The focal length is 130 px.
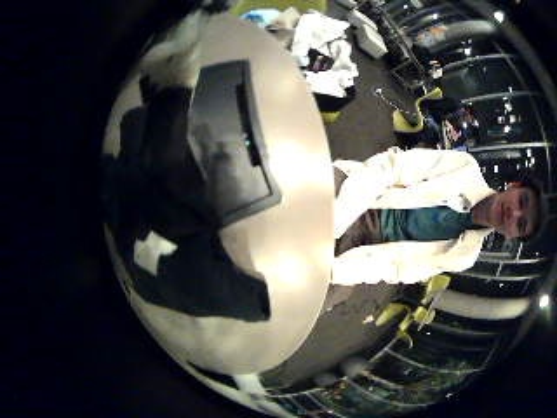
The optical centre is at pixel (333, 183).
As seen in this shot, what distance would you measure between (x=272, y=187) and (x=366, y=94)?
178.4 centimetres

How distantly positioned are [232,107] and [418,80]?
326.8 cm

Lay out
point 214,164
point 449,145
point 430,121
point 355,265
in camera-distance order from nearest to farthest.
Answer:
1. point 214,164
2. point 355,265
3. point 449,145
4. point 430,121

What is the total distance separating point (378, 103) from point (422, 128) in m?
0.67

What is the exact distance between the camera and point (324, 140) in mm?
203

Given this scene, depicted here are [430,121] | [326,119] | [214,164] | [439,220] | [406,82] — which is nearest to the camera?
[214,164]

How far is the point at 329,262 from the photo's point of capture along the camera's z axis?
0.20 m

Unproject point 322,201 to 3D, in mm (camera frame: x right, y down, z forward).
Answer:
(-17, 26, 197)

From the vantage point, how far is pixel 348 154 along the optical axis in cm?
121.5

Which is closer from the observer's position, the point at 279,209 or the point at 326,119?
the point at 279,209

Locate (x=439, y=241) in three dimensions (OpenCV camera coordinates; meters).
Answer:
(0.359, 0.195, 0.344)

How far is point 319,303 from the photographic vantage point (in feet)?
0.59

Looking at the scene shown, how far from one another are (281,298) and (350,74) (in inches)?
27.79

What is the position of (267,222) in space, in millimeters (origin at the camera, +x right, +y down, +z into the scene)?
(-84, 48, 150)

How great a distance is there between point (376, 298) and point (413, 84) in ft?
12.84

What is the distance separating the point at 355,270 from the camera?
41.1 centimetres

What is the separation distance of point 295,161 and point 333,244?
0.14m

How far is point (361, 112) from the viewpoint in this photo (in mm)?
1351

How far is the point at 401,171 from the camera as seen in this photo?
1.303 feet

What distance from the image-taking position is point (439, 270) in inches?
13.61

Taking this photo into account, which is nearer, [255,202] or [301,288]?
[255,202]

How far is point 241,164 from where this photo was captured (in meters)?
0.13

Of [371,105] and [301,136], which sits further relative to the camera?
[371,105]
